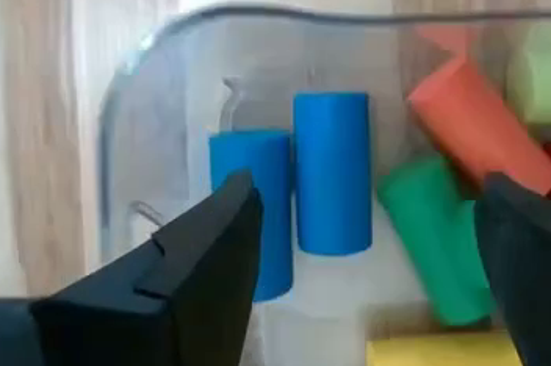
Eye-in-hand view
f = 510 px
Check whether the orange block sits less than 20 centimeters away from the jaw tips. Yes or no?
Yes.
